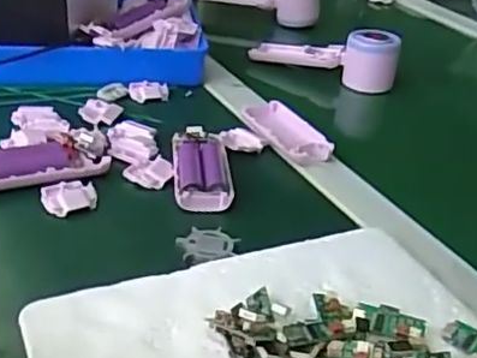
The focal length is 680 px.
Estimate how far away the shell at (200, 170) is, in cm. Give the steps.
Endpoints: (198, 127), (198, 213)
Physical size ≈ 6.9 cm
Apparent size = 213 − 127 = 86 px
Distance = focal length × physical size / apparent size = 680 × 6.9 / 86 = 54.6 cm
